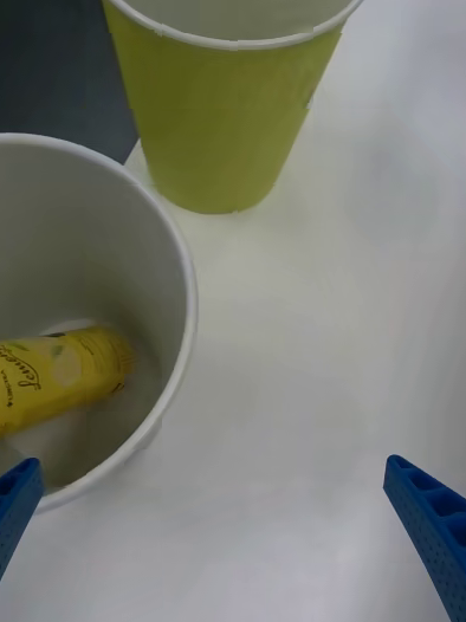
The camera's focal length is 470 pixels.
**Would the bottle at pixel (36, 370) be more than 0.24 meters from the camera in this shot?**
Yes

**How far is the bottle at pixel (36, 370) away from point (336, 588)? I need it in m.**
0.312

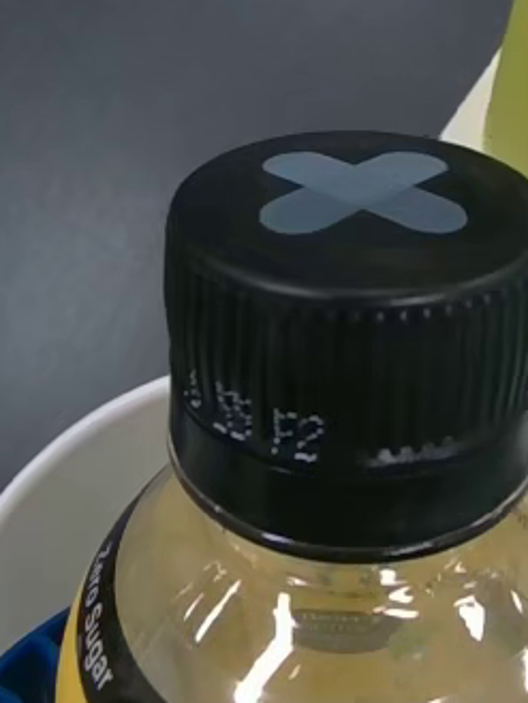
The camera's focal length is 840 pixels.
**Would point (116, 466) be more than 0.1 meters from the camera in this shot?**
Yes

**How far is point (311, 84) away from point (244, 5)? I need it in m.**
0.149

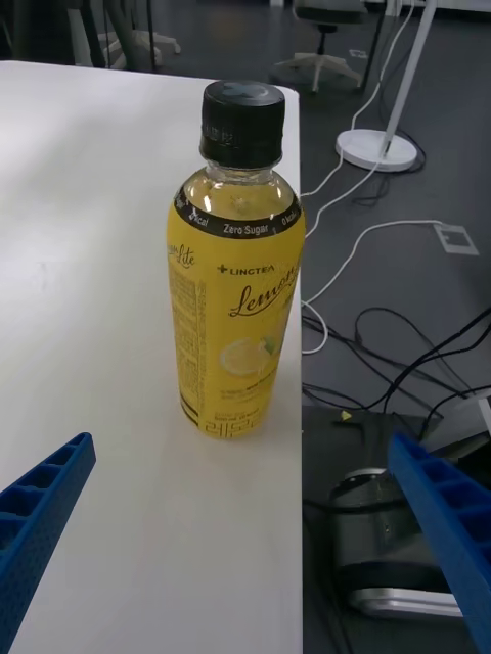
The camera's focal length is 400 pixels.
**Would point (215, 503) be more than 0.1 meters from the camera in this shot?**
Yes

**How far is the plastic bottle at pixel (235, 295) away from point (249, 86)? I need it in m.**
0.079

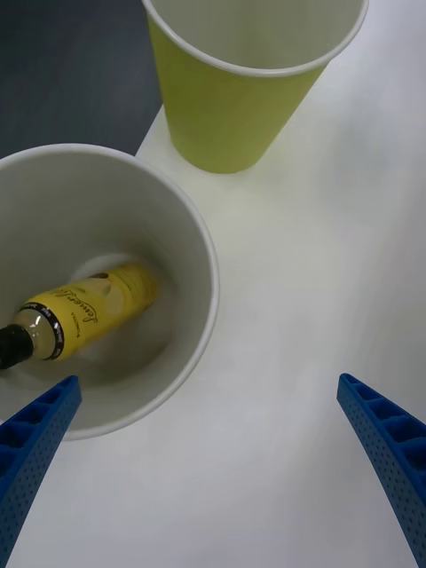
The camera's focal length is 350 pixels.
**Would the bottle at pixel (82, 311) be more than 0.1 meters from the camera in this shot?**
Yes

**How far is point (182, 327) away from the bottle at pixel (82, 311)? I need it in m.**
0.124

